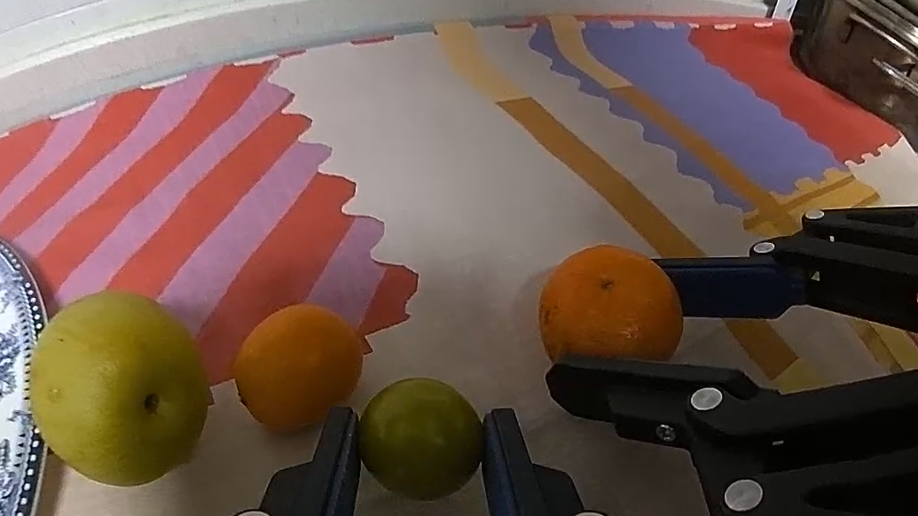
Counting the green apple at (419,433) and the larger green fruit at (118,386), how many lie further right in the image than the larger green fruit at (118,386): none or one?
one
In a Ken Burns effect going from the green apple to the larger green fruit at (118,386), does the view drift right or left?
left
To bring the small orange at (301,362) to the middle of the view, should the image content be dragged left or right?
right
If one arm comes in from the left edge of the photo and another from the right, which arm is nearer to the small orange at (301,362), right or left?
left
